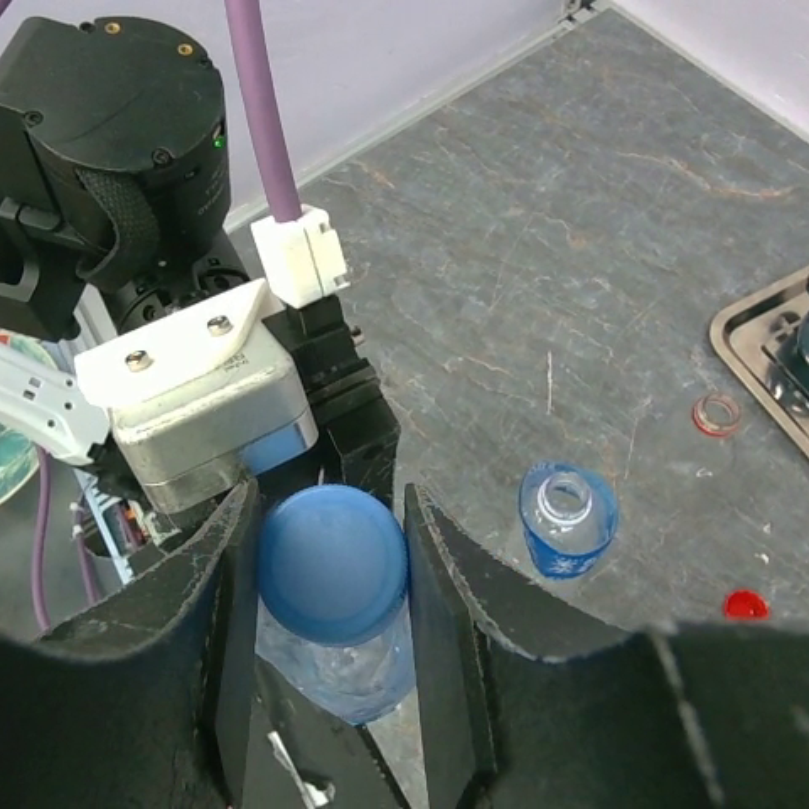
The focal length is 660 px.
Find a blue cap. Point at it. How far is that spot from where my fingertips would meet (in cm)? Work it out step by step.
Where the fingertips would meet: pixel (335, 498), depth ≈ 14.9 cm
Blue cap: pixel (334, 546), depth ≈ 12.8 cm
Ahead = object depth - fingertip depth = 12.8 - 14.9 = -2.1 cm
Right of the fingertips ≈ 0.0 cm
Down from the fingertips ≈ 0.7 cm
Distance = √(ahead² + right² + down²) = √((-2.1)² + 0.0² + 0.7²) = 2.2 cm
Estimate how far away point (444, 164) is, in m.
0.770
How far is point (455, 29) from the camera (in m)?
0.823
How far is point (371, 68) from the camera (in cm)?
80.3
